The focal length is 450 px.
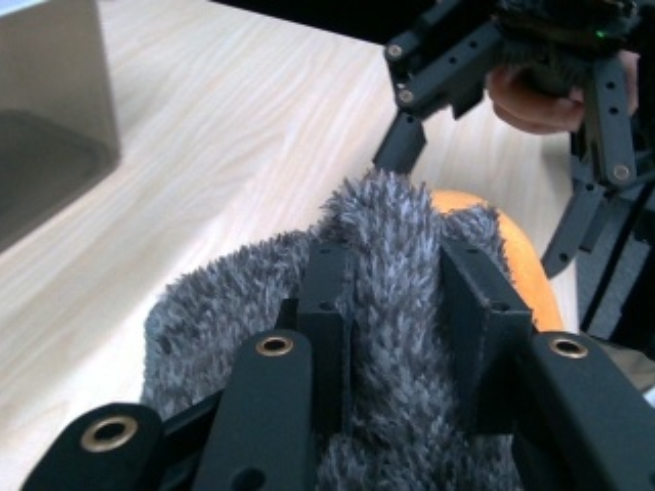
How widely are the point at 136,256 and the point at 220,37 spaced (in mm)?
302

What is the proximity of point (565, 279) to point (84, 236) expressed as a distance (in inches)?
11.91

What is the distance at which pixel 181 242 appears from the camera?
278 millimetres

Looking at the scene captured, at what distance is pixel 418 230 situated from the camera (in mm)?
106

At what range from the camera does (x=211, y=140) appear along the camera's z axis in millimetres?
349

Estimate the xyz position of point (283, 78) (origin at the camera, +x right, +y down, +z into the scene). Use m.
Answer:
(-0.041, -0.158, 0.424)

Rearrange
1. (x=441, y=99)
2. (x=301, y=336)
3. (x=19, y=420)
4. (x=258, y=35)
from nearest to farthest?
(x=301, y=336) → (x=441, y=99) → (x=19, y=420) → (x=258, y=35)

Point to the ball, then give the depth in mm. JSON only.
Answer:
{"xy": [522, 266], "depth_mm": 153}

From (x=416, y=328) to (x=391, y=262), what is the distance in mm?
15

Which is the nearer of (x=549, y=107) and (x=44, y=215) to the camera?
(x=549, y=107)

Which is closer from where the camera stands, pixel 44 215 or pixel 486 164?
pixel 44 215

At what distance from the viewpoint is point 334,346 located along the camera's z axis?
7.8cm

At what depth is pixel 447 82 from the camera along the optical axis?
0.566ft

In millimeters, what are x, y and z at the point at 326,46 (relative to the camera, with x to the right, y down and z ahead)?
(-1, -216, 481)

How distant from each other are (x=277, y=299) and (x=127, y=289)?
0.174 m

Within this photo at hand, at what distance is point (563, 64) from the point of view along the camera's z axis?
0.561ft

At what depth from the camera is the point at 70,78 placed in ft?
0.827

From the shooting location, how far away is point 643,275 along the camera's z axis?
1.447 feet
